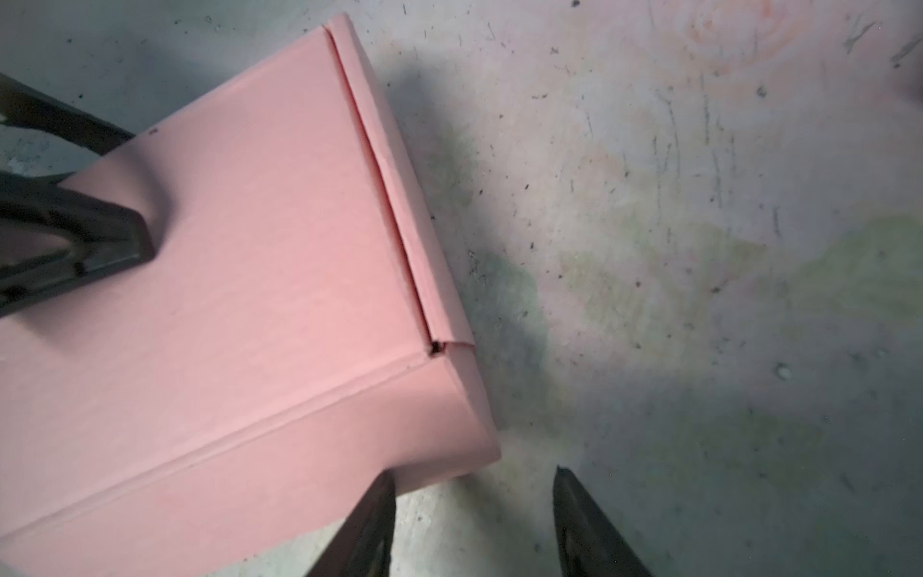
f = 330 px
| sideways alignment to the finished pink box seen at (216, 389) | left: 6.7 cm |
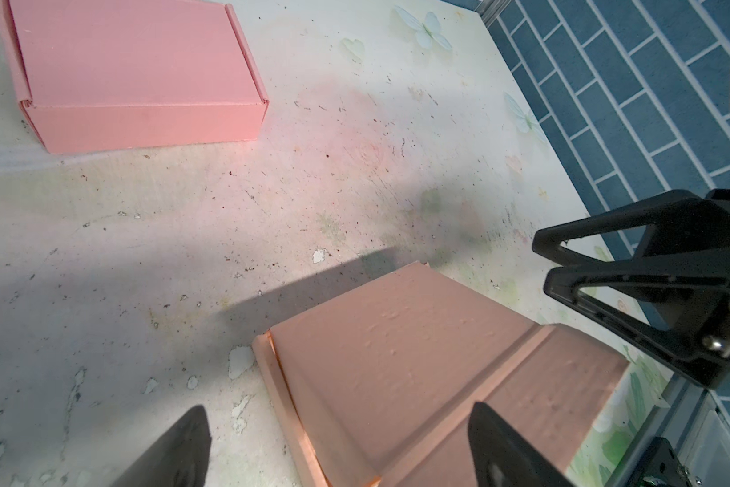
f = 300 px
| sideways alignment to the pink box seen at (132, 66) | left: 13.9 cm |
